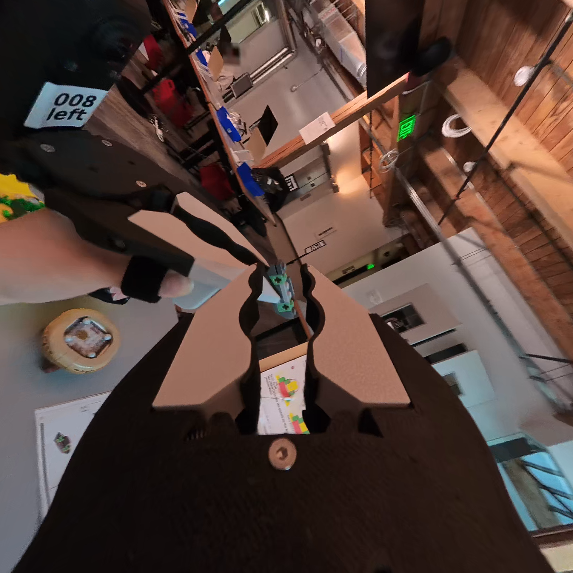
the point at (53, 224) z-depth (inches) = 5.6
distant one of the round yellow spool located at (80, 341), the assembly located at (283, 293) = round yellow spool
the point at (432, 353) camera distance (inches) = 160.6
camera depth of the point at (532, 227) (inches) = 118.4
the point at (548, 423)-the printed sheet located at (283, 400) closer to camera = printed sheet located at (283, 400)
